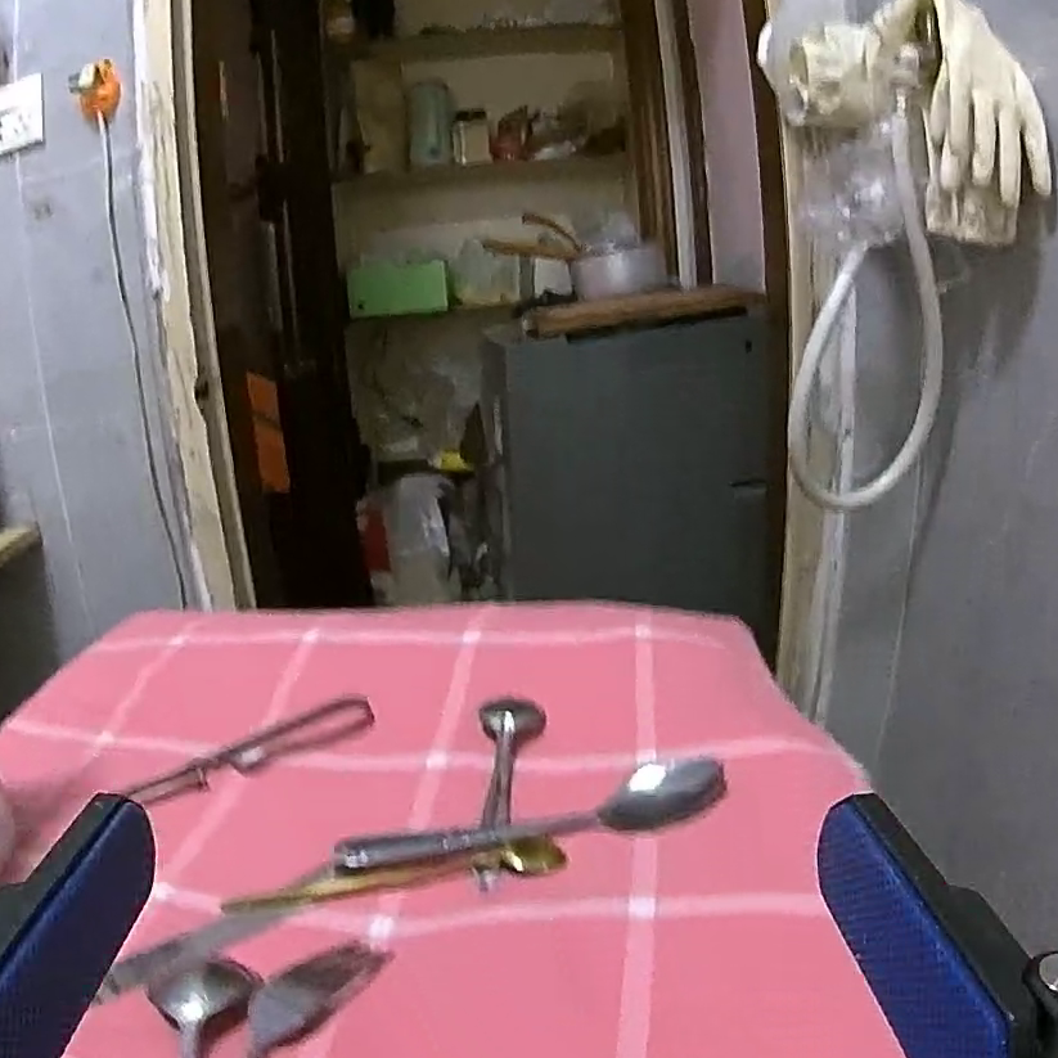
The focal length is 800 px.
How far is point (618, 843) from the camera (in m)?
0.310
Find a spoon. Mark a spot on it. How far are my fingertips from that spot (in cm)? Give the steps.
Where the fingertips would meet: pixel (484, 796), depth ≈ 12.9 cm
Spoon: pixel (654, 797), depth ≈ 32.5 cm
Forward = object depth − fingertip depth = 32.5 − 12.9 = 19.6 cm
Right of the fingertips ≈ 7.4 cm
Down from the fingertips ≈ 5.7 cm
Straight-line distance = √(forward² + right² + down²) = √(19.6² + 7.4² + 5.7²) = 21.7 cm
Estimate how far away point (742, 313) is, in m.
1.153
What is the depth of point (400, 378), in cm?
207.3
